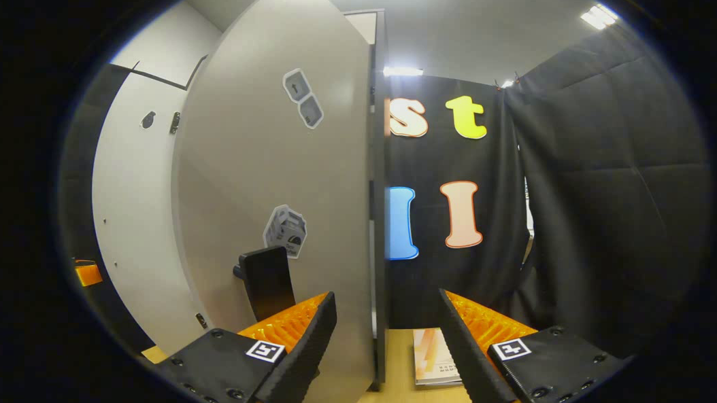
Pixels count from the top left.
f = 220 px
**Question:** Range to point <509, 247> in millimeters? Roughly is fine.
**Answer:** 751mm.

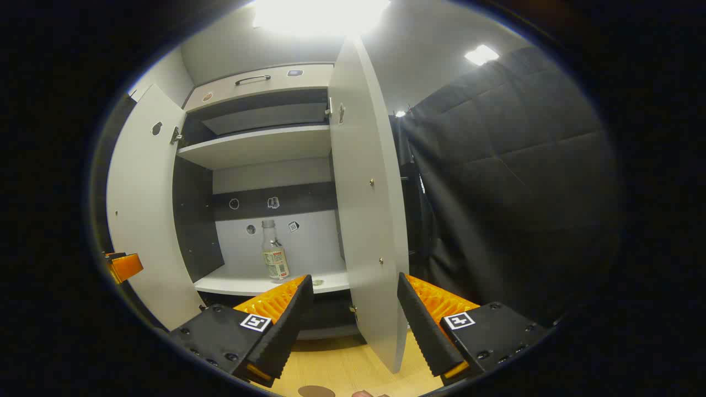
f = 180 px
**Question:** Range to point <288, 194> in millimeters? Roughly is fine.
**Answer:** 681mm.

